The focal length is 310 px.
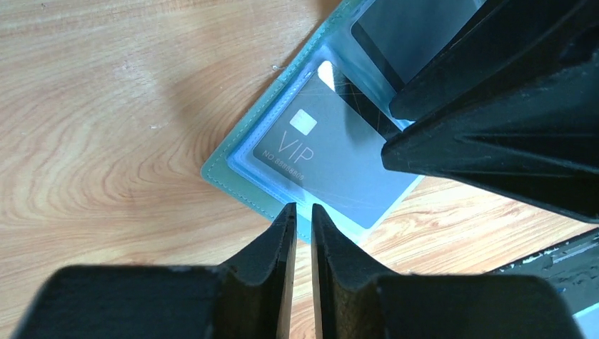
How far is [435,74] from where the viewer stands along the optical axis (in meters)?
0.133

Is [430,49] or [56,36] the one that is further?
[430,49]

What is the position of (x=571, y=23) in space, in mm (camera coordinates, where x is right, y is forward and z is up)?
(65, 71, 35)

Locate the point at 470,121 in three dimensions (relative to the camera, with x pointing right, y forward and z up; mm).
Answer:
(54, 97, 15)

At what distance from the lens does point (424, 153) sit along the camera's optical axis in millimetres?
116

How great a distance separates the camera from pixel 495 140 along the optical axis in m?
0.099

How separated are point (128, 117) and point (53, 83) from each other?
2.7cm

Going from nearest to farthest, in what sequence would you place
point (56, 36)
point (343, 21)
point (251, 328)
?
point (251, 328)
point (56, 36)
point (343, 21)

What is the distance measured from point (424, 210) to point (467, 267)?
0.085 m

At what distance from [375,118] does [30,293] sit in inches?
7.46

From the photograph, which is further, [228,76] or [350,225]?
[350,225]

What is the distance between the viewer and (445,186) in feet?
0.654

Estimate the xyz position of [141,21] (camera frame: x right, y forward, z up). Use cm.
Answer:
(-6.0, 11.8, 5.6)

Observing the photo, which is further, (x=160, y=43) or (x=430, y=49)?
(x=430, y=49)

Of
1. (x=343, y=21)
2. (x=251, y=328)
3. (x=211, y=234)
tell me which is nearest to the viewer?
(x=251, y=328)

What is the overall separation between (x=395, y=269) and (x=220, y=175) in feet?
0.478

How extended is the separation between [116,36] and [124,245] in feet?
0.321

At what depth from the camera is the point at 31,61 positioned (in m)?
0.114

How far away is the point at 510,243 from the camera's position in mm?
248

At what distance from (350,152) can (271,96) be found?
48 millimetres

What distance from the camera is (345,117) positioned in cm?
14.9

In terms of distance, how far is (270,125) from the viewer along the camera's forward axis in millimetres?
142

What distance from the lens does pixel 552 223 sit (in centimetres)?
25.3
